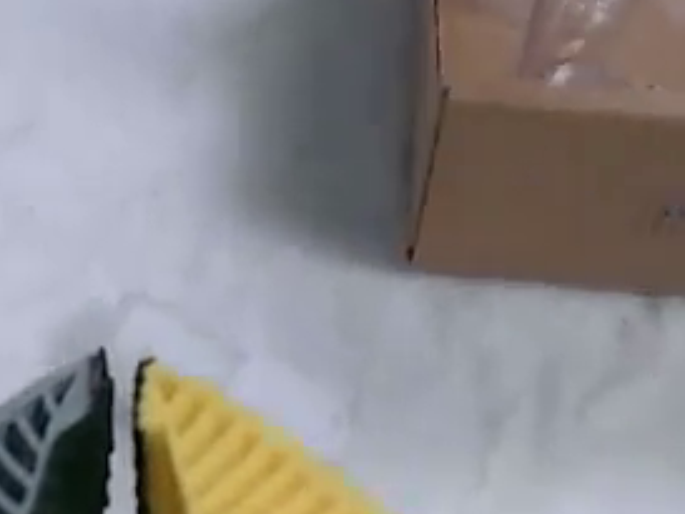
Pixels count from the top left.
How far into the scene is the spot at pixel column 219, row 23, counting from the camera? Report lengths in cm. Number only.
24.1

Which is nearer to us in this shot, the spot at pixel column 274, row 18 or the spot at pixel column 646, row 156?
spot at pixel column 646, row 156

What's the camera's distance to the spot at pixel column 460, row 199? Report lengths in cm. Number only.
19.4

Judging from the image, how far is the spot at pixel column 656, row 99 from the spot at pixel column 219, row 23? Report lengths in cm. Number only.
10.1

